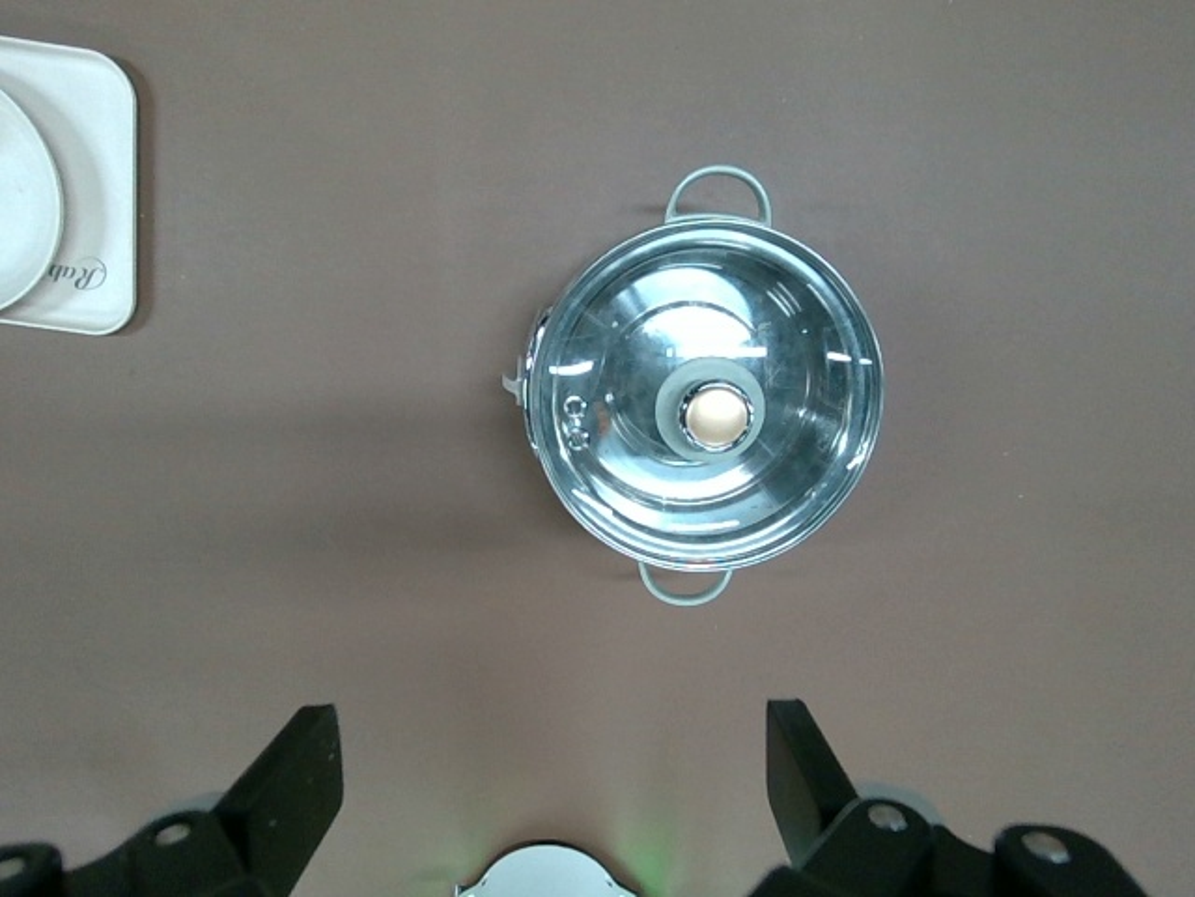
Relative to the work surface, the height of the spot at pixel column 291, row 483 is 0.0 centimetres.
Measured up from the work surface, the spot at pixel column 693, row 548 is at 11.8 centimetres.
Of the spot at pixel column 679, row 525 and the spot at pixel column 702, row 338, the spot at pixel column 702, row 338 is lower.
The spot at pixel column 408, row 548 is 0.0 centimetres above the work surface.
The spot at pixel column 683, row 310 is 2.0 centimetres above the work surface.
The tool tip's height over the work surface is 46.9 centimetres.
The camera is 61.6 centimetres above the work surface.
